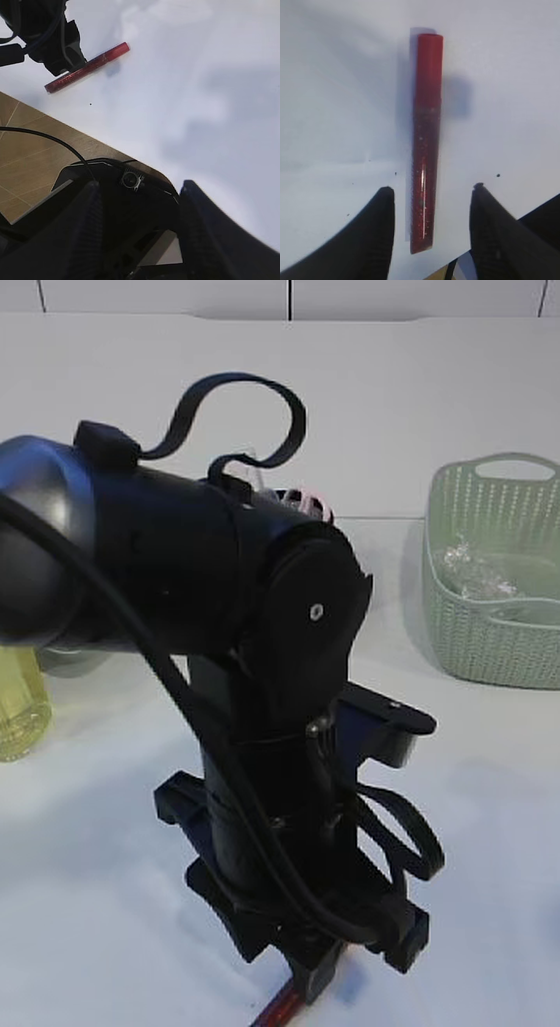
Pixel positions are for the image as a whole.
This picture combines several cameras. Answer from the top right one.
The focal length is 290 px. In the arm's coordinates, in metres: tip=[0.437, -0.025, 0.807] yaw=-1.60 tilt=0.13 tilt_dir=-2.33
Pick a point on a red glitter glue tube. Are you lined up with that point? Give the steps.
Red glitter glue tube: pixel (425, 140)
Spot straight below the gripper: (426, 165)
Error right in the image: about 0.000 m
Error up in the image: about 0.015 m
Image right, in the arm's axes = (cos(yaw), sin(yaw)) = (cos(-1.60), sin(-1.60)) = (-0.029, -1.000)
Image up, in the arm's axes = (-sin(yaw), cos(yaw)) = (1.000, -0.029)
Move = error right * image right + error up * image up = 0.000 * (-0.029, -1.000) + 0.015 * (1.000, -0.029) = (0.015, 0.000) m
Goal = tip + move = (0.437, -0.025) + (0.015, 0.000) = (0.452, -0.025) m
Distance to move = sqrt(0.015^2 + 0.000^2) = 0.015 m
Lined up (within 0.02 m)? 0.015 < 0.02, so yes
